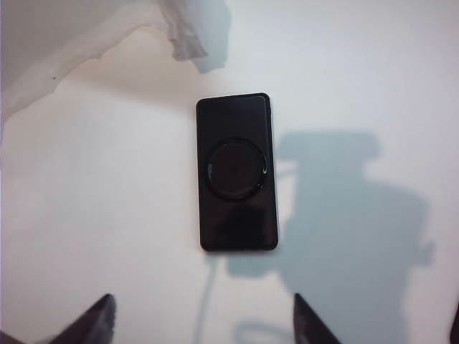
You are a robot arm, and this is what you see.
Prompt: Do you know how far the fingertips are from the power bank at x=237, y=173?
Response: 19.7 centimetres

